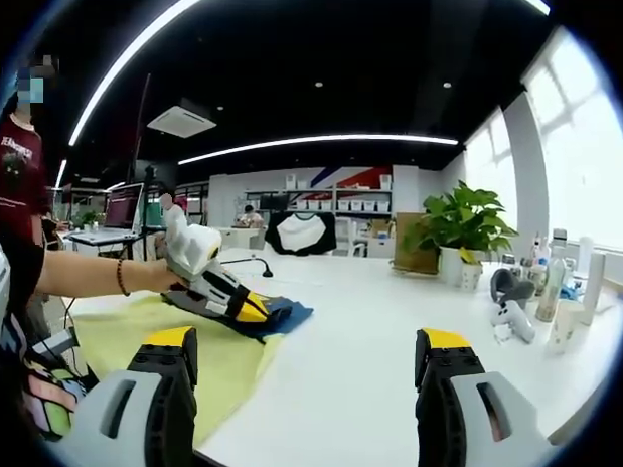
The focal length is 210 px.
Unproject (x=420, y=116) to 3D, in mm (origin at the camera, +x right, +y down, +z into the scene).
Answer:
(1771, -1904, 2739)

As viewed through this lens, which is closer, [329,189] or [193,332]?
[193,332]

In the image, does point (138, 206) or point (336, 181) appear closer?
point (138, 206)

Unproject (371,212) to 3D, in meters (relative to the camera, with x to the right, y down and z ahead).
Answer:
(1.472, -0.505, 5.031)

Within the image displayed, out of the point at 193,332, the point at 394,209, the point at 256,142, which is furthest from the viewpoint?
the point at 394,209

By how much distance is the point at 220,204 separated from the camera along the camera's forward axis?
5.730 meters

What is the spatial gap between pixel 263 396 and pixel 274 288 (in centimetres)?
41.4

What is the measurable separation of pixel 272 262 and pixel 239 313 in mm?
691

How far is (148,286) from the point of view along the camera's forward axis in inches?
10.33

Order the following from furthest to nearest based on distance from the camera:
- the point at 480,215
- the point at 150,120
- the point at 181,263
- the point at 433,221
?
the point at 150,120 → the point at 433,221 → the point at 480,215 → the point at 181,263

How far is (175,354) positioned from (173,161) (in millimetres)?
2787

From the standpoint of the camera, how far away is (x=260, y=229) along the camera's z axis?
4377 mm

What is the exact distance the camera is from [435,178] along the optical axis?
473.7cm

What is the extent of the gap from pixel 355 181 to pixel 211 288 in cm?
530.5

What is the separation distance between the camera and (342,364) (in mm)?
251

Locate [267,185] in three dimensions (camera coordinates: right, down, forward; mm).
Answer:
(-1197, -1301, 5588)

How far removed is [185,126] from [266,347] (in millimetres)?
3769

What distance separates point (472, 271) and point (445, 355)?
0.636 m

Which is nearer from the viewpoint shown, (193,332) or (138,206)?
(193,332)

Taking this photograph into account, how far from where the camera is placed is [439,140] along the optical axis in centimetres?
316.9

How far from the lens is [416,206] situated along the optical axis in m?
4.787

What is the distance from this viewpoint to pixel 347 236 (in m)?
2.632

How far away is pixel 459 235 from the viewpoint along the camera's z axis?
0.544m
